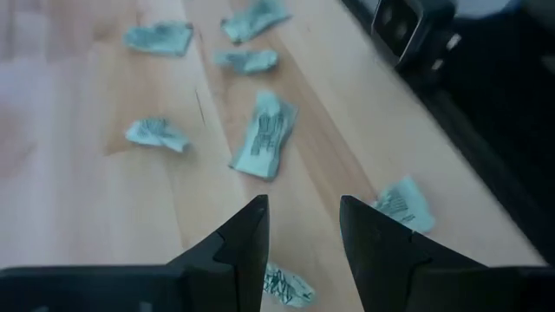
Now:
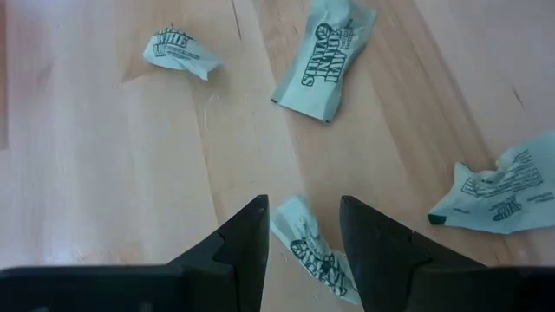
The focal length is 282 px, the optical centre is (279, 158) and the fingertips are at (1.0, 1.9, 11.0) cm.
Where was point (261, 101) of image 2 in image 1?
[220, 167]
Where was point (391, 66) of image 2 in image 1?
[310, 142]
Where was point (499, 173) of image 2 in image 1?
[380, 202]
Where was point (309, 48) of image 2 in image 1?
[254, 130]
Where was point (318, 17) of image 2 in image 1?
[260, 110]
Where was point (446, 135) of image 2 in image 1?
[347, 182]
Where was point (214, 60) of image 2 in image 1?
[186, 138]
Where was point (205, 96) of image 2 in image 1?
[176, 166]
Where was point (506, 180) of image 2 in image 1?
[383, 206]
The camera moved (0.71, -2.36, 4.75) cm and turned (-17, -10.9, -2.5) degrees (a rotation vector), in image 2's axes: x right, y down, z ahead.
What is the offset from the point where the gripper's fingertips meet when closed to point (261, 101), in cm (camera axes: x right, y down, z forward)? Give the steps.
Match in image 1: (220, 167)
Lens distortion: small
Corrected for the turn = (220, 167) rotated by (17, 10.9, 2.5) degrees = (275, 81)
Parallax in y = 81 - 101 = -20 px
Pixels from centre = 81 - 158 = -77 px
Depth = (focal length * move down - pixels from centre * move ahead) / parallax = (282 * (-2.36) - (-77) * 4.75) / (-20) = (-665.52 - (-365.75)) / (-20) = -299.77 / (-20) = 15.0 cm
Right of the camera = (x - centre x) * depth / focal length = (261 - 279) * 15.0 / 282 = -1.0 cm
Down from the camera = (y - centre y) * depth / focal length = (101 - 158) * 15.0 / 282 = -3.0 cm
From the fingertips = (right, down, depth) - fingertips = (-1.0, -3.0, 15.0) - (1.0, 1.9, 11.0) = (-2.0, -4.9, 4.0) cm
Between the fingers? no
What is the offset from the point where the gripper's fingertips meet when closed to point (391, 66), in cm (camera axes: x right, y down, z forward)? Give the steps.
Match in image 1: (310, 142)
Lens distortion: small
Corrected for the turn = (310, 142) rotated by (17, 10.9, 2.5) degrees = (373, 54)
Parallax in x = 373 - 391 = -18 px
Pixels from centre = 373 - 279 = 94 px
Depth = (focal length * move right - pixels from centre * move ahead) / parallax = (282 * 0.71 - 94 * 4.75) / (-18) = (200.22 - 446.5) / (-18) = -246.28 / (-18) = 13.7 cm
Right of the camera = (x - centre x) * depth / focal length = (391 - 279) * 13.7 / 282 = 5.4 cm
Down from the camera = (y - centre y) * depth / focal length = (66 - 158) * 13.7 / 282 = -4.5 cm
From the fingertips = (right, down, depth) - fingertips = (5.4, -4.5, 13.7) - (1.0, 1.9, 11.0) = (4.4, -6.4, 2.7) cm
Between the fingers? no
